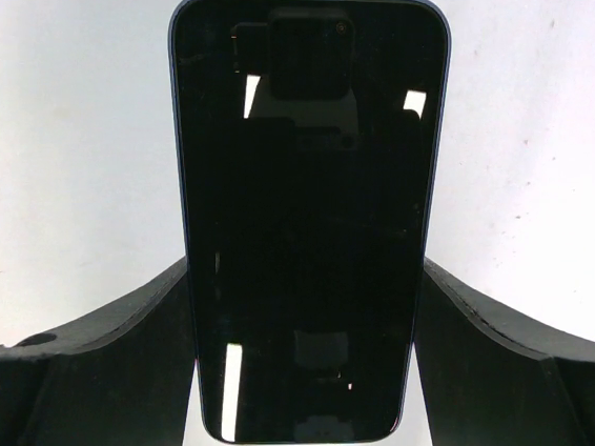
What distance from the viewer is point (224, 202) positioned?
0.372 ft

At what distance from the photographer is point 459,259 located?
27.0 cm

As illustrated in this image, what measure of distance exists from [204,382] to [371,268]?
66 millimetres

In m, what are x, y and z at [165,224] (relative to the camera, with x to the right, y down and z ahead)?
(-0.077, 0.001, 0.243)

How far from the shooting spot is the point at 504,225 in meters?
0.266

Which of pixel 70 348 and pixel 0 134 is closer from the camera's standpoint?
pixel 70 348

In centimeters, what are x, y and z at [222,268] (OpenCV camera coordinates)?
(-2.2, 1.3, 12.0)

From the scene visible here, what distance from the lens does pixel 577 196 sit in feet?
0.870

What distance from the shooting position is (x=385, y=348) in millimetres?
132

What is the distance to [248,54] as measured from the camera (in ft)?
0.330

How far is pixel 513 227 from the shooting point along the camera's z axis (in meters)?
0.267

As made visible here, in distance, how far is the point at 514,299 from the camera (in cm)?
28.3

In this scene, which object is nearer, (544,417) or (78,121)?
(544,417)

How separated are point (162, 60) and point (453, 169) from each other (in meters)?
0.180

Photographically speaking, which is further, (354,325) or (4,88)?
(4,88)

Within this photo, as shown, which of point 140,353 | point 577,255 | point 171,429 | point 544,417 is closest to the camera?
point 544,417

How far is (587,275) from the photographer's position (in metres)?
0.284

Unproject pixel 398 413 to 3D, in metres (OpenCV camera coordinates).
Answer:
(0.036, 0.067, 0.144)

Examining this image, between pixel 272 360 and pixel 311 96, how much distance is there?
0.082 metres

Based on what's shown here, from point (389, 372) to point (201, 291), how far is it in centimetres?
6.7

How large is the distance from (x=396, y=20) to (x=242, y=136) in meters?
0.048

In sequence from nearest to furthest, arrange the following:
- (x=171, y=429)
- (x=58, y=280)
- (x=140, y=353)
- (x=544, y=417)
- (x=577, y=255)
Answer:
1. (x=544, y=417)
2. (x=140, y=353)
3. (x=171, y=429)
4. (x=58, y=280)
5. (x=577, y=255)

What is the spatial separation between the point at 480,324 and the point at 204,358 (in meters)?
0.086
